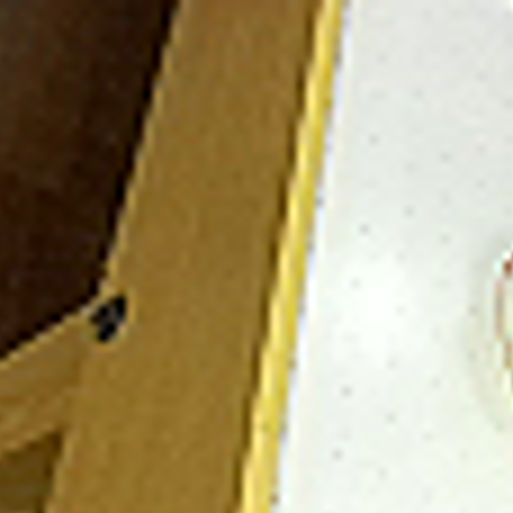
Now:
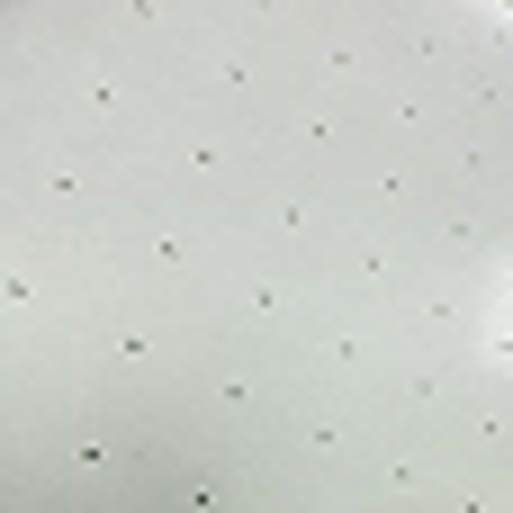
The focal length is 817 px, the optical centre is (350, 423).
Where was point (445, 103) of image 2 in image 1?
[496, 40]
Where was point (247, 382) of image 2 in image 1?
[450, 153]
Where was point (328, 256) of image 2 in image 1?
[467, 104]
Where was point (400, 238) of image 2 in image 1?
[490, 102]
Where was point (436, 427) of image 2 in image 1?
out of view
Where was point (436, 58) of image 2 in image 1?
[490, 17]
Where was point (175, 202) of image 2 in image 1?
[416, 70]
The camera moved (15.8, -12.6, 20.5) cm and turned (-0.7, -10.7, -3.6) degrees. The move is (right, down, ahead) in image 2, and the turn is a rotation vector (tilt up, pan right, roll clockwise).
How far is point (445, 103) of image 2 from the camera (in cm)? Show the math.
In image 1: (496, 40)
Lens distortion: small
Corrected for the turn = (496, 40) rotated by (0.7, 10.7, 3.6) degrees = (689, 21)
Shift in x = 689 - 445 = 244 px
Pixels from centre = 689 - 350 = 339 px
Depth = (focal length * move right - pixels from centre * move ahead) / shift = (817 * 15.8 - 339 * 20.5) / 244 = (12908.6 - 6949.5) / 244 = 5959.1 / 244 = 24.4 cm
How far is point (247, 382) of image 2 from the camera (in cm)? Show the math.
In image 1: (450, 153)
Lens distortion: small
Corrected for the turn = (450, 153) rotated by (0.7, 10.7, 3.6) degrees = (629, 142)
Shift in x = 629 - 247 = 382 px
Pixels from centre = 629 - 350 = 279 px
Depth = (focal length * move right - pixels from centre * move ahead) / shift = (817 * 15.8 - 279 * 20.5) / 382 = (12908.6 - 5719.5) / 382 = 7189.1 / 382 = 18.8 cm
